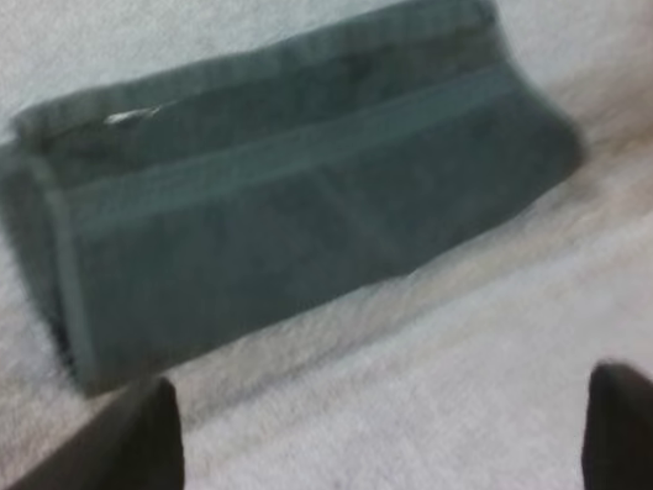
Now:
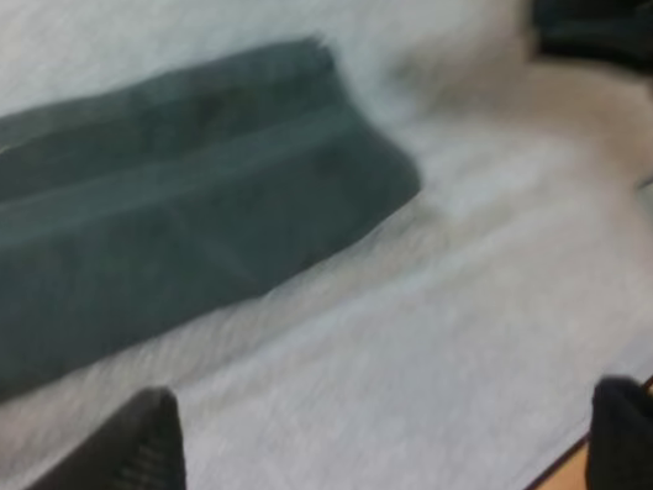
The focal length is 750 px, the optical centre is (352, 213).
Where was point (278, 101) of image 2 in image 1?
[433, 60]
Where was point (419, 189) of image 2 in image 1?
[579, 162]
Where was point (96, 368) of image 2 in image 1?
[242, 342]
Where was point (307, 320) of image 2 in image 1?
[452, 300]
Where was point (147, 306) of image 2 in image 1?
[293, 279]
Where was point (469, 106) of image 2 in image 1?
[638, 67]
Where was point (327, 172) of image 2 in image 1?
[481, 140]
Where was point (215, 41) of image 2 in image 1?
out of view
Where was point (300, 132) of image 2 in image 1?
[454, 95]
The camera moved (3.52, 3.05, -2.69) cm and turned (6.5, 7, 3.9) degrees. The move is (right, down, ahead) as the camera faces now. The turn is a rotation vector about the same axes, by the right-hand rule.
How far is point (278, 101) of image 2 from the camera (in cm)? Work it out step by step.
Same point in image 1: (433, 60)
Lens distortion: small
Corrected for the turn = (433, 60) rotated by (-6.5, -7, -3.9) degrees = (333, 146)
Parallax in x = 333 − 278 = 55 px
Pixels from centre = 333 − 352 = -19 px
Depth = (focal length × move right − pixels from centre × move ahead) ÷ parallax = (750 × 3.52 − (-19) × (-2.69)) ÷ 55 = (2640 − 51.11) ÷ 55 = 2588.89 ÷ 55 = 47.1 cm
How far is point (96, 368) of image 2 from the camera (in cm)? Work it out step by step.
Same point in image 1: (242, 342)
Lens distortion: small
Corrected for the turn = (242, 342) rotated by (-6.5, -7, -3.9) degrees = (154, 447)
Parallax in y = 447 − 368 = 79 px
Pixels from centre = 447 − 213 = 234 px
Depth = (focal length × move down − pixels from centre × move ahead) ÷ parallax = (750 × 3.05 − 234 × (-2.69)) ÷ 79 = (2287.5 − (-629.46)) ÷ 79 = 2916.96 ÷ 79 = 36.9 cm
